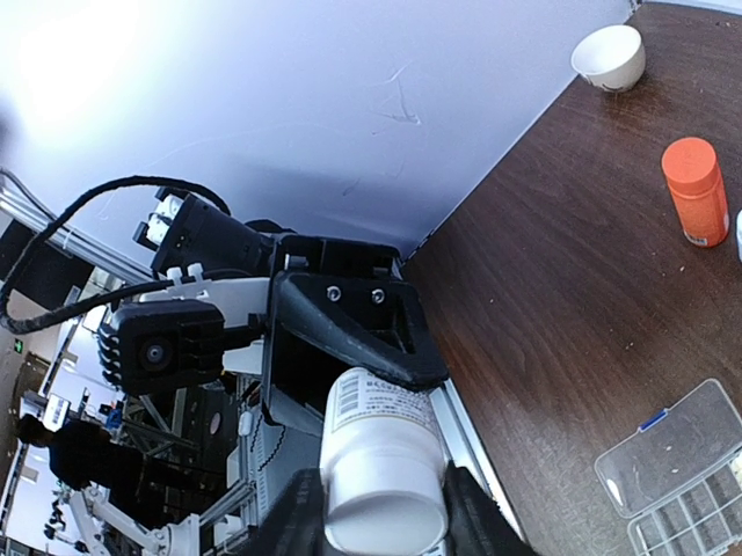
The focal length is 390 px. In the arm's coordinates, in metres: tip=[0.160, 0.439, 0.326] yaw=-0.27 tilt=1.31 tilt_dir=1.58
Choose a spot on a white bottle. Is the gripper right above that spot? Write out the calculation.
White bottle: at (383, 460)
Where the gripper would land: (382, 485)
Gap right in the picture ≈ 0.011 m
Gap up in the picture ≈ 0.003 m
Picture right, in the arm's axes = (cos(yaw), sin(yaw)) = (cos(-0.27), sin(-0.27)) = (0.964, -0.267)
Picture up, in the arm's axes = (-sin(yaw), cos(yaw)) = (0.267, 0.964)
Move = gap right × picture right + gap up × picture up = 0.011 × (0.964, -0.267) + 0.003 × (0.267, 0.964) = (0.011, 0.000) m
Target = tip + move = (0.160, 0.439) + (0.011, 0.000) = (0.171, 0.439) m
Distance to move = √(0.011² + 0.000²) = 0.011 m
Lined up (within 0.02 m)? 0.011 < 0.02, so yes
